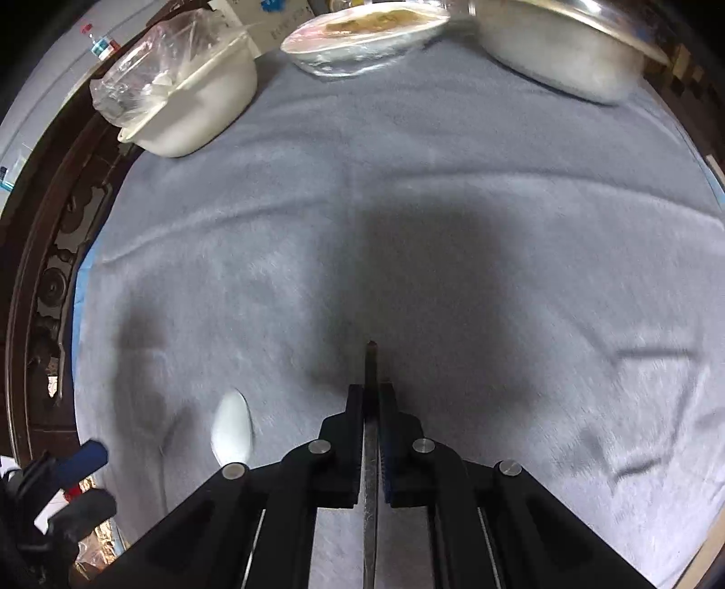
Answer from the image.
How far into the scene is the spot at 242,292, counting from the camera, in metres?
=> 0.149m.
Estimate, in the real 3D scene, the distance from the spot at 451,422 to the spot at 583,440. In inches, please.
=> 2.7in.
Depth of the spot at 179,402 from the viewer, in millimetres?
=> 146mm.
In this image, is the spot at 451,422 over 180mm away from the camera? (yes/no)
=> No.
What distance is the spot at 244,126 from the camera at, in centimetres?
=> 19.5cm.
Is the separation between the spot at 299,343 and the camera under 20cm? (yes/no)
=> Yes.
